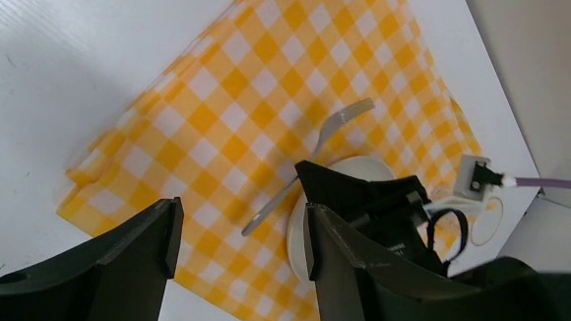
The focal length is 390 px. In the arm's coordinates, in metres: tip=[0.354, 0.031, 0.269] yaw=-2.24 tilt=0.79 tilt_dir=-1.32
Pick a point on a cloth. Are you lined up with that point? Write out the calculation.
Cloth: pixel (320, 35)
Spot straight below the gripper: (107, 117)
Error right in the picture ≈ 0.238 m
Error up in the picture ≈ 0.080 m
Picture right, in the arm's axes = (cos(yaw), sin(yaw)) = (cos(-2.24), sin(-2.24)) = (-0.620, -0.784)
Picture up, in the arm's axes = (-sin(yaw), cos(yaw)) = (0.784, -0.620)
Move = error right × picture right + error up × picture up = 0.238 × (-0.620, -0.784) + 0.080 × (0.784, -0.620) = (-0.085, -0.236) m
Target = tip + move = (0.354, 0.031) + (-0.085, -0.236) = (0.269, -0.205) m
Distance to move = √((-0.085)² + (-0.236)²) = 0.251 m
Lined up (within 0.02 m)? 0.251 ≥ 0.02, so no
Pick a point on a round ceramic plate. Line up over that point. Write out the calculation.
Round ceramic plate: pixel (364, 167)
Spot straight below the gripper: (107, 117)
Error right in the picture ≈ 0.325 m
Error up in the picture ≈ -0.090 m
Picture right, in the arm's axes = (cos(yaw), sin(yaw)) = (cos(-2.24), sin(-2.24)) = (-0.620, -0.784)
Picture up, in the arm's axes = (-sin(yaw), cos(yaw)) = (0.784, -0.620)
Move = error right × picture right + error up × picture up = 0.325 × (-0.620, -0.784) + (-0.090) × (0.784, -0.620) = (-0.272, -0.199) m
Target = tip + move = (0.354, 0.031) + (-0.272, -0.199) = (0.082, -0.168) m
Distance to move = √((-0.272)² + (-0.199)²) = 0.337 m
Already lined up (within 0.02 m)? 0.337 ≥ 0.02, so no
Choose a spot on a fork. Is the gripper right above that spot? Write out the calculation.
Fork: pixel (336, 121)
Spot straight below the gripper: (107, 117)
Error right in the picture ≈ 0.272 m
Error up in the picture ≈ -0.023 m
Picture right, in the arm's axes = (cos(yaw), sin(yaw)) = (cos(-2.24), sin(-2.24)) = (-0.620, -0.784)
Picture up, in the arm's axes = (-sin(yaw), cos(yaw)) = (0.784, -0.620)
Move = error right × picture right + error up × picture up = 0.272 × (-0.620, -0.784) + (-0.023) × (0.784, -0.620) = (-0.187, -0.199) m
Target = tip + move = (0.354, 0.031) + (-0.187, -0.199) = (0.167, -0.168) m
Distance to move = √((-0.187)² + (-0.199)²) = 0.273 m
Lined up (within 0.02 m)? 0.273 ≥ 0.02, so no
